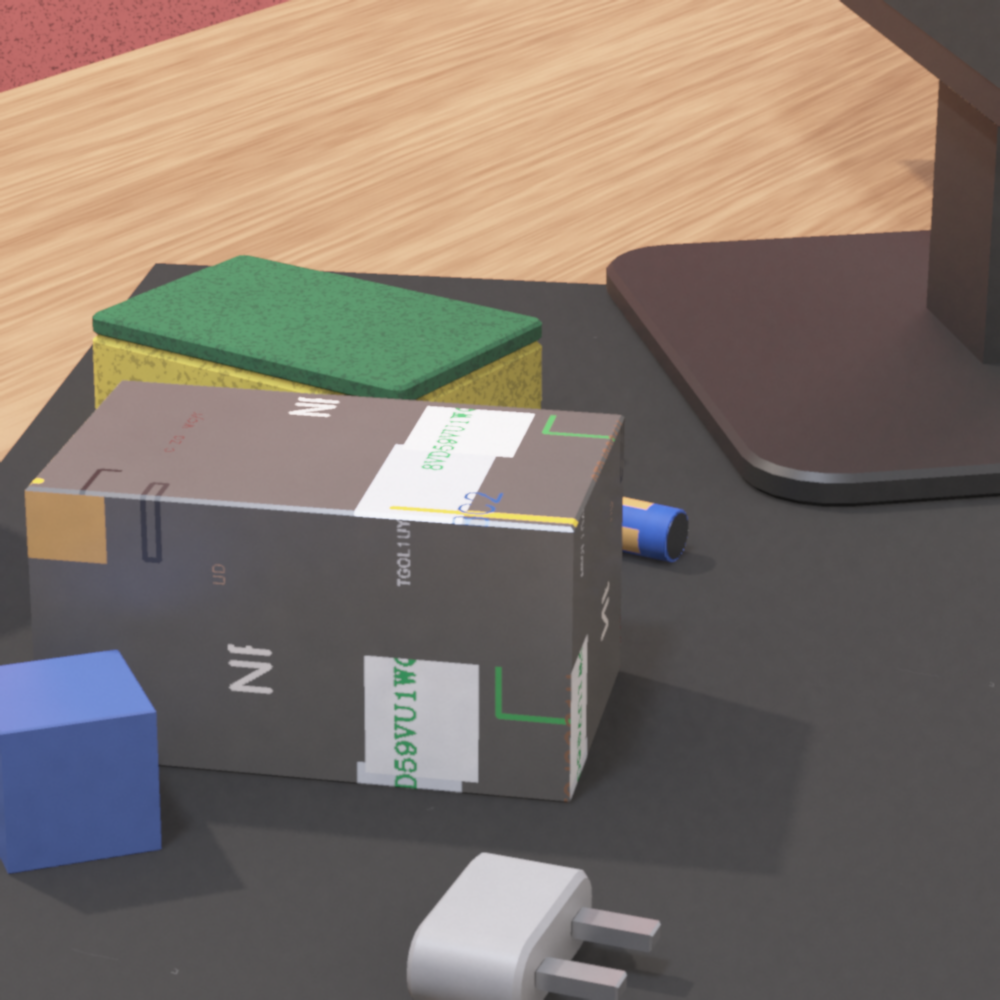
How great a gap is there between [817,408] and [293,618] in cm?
26.4

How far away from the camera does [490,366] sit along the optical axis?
929 millimetres

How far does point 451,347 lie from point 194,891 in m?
0.25

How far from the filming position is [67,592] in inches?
29.61

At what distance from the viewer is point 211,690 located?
2.475ft

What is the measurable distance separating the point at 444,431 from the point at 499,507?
50mm

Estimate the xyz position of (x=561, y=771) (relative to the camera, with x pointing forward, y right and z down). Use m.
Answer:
(0.745, 0.014, 0.061)

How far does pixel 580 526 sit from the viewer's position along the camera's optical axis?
2.404 ft

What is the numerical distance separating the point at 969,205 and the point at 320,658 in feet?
1.11

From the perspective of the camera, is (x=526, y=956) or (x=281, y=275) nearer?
(x=526, y=956)

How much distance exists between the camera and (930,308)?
104.5 cm

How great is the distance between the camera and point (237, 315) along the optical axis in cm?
94.8

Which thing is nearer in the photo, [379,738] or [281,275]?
[379,738]

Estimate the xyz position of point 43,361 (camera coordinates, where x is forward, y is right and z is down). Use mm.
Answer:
(1032, -142, -43)

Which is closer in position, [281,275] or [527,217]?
[281,275]

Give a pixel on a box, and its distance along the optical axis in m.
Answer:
[342, 581], 0.738 m

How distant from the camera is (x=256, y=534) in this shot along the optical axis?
73.8 centimetres

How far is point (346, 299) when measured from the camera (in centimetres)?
96.2
